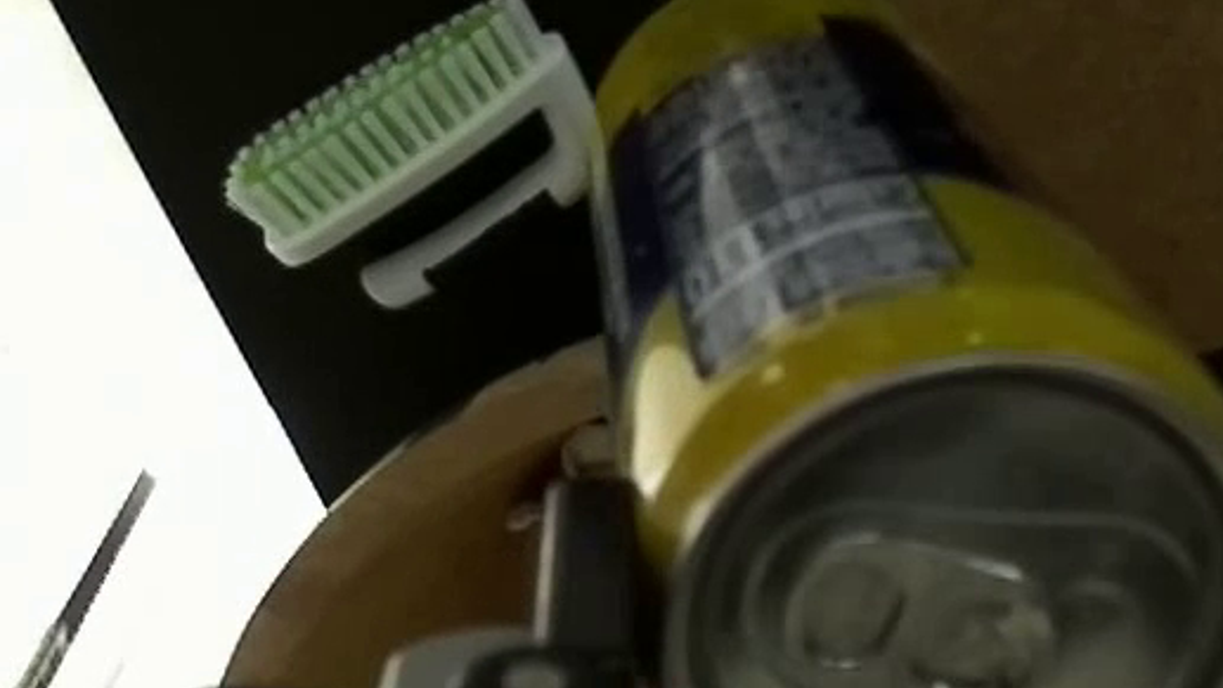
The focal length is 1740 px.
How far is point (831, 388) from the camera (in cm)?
14.3
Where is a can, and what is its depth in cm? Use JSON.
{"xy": [959, 502], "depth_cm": 14.7}
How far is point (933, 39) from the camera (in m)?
0.497
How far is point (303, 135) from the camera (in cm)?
49.3
